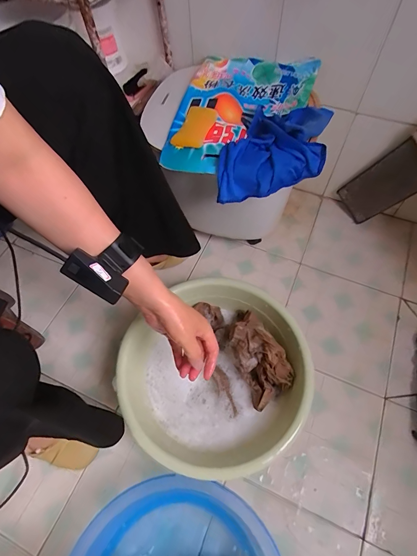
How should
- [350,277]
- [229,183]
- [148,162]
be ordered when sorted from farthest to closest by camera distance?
[350,277] → [229,183] → [148,162]

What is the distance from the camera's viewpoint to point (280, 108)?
0.63 metres

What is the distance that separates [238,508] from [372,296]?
551mm

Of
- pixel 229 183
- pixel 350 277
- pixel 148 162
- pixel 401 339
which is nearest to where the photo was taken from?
pixel 148 162

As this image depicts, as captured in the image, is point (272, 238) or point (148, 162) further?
point (272, 238)

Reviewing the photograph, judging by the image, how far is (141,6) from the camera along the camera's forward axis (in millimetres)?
646

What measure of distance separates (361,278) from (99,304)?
2.190 feet

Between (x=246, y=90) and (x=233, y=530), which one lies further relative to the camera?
(x=246, y=90)

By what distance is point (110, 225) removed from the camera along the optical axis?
14.86 inches

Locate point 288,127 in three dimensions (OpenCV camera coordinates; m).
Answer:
(0.142, -0.268, 0.541)

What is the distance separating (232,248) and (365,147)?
1.315ft

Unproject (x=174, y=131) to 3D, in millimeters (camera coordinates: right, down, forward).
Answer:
(-64, -274, 567)

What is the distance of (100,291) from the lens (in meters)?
0.34

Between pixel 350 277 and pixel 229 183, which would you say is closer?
pixel 229 183

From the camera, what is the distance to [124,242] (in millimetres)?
375

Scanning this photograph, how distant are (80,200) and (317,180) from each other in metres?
0.71

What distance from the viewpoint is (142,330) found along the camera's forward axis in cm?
60.4

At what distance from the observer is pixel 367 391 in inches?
25.49

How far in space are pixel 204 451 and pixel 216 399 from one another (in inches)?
3.59

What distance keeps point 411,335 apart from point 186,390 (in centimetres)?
52.6

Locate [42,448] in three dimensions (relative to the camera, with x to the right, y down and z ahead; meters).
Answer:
(-0.303, 0.312, 0.555)

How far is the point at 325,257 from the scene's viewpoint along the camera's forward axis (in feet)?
2.64
